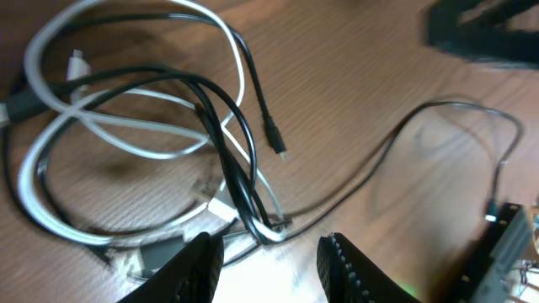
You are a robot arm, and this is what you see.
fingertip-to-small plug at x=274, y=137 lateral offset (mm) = right 3
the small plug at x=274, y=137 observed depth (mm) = 223
